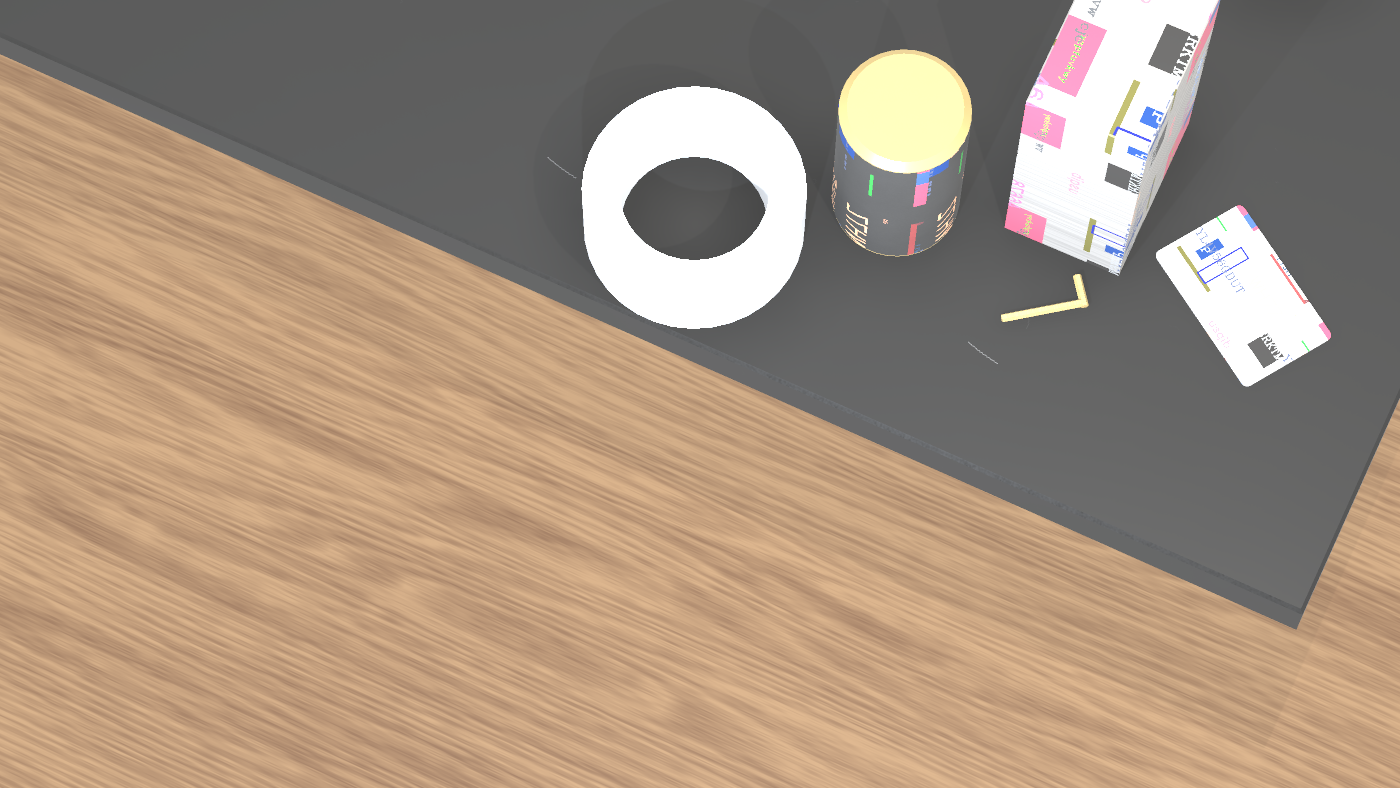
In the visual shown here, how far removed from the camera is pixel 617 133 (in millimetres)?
2442

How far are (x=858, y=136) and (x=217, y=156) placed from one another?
994 mm

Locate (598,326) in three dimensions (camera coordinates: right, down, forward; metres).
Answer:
(-0.068, -0.045, 3.228)

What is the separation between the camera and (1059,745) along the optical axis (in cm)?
313.2

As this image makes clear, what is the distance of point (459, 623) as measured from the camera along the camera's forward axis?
3.158 m

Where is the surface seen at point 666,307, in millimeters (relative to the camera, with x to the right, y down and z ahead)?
(-17, -44, 2434)

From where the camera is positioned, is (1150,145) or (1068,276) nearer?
(1150,145)

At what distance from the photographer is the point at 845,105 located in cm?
236.8

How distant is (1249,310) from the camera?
2.461m

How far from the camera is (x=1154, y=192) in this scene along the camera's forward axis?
2466 millimetres

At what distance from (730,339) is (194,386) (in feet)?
2.742

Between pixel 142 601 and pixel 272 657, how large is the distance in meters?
0.095

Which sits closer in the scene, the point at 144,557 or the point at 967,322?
the point at 967,322

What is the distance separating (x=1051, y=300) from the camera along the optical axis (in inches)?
97.00

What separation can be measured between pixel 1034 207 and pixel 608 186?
0.710 feet

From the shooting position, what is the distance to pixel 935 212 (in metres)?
2.424

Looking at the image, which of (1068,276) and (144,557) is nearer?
(1068,276)
